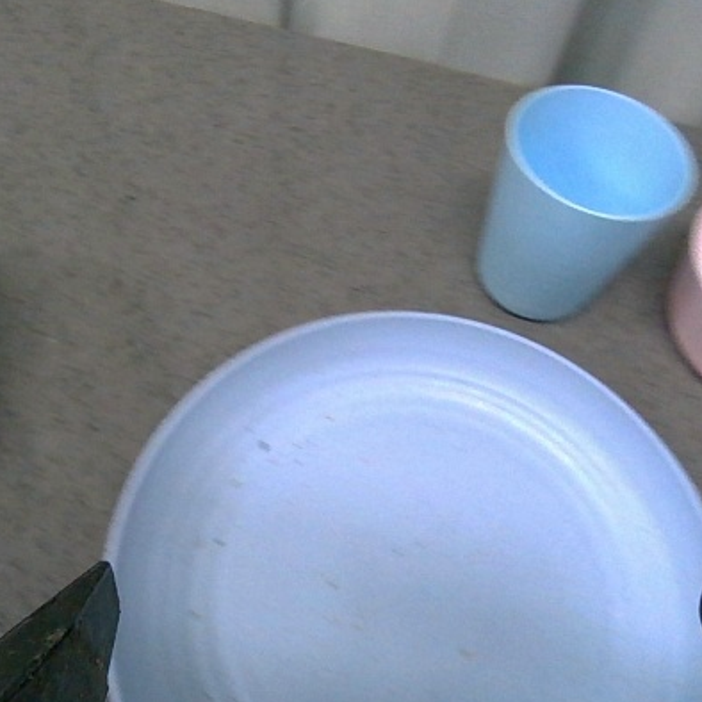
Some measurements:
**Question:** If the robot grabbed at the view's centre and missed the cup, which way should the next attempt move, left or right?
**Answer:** right

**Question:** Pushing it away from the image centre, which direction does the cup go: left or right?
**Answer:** right

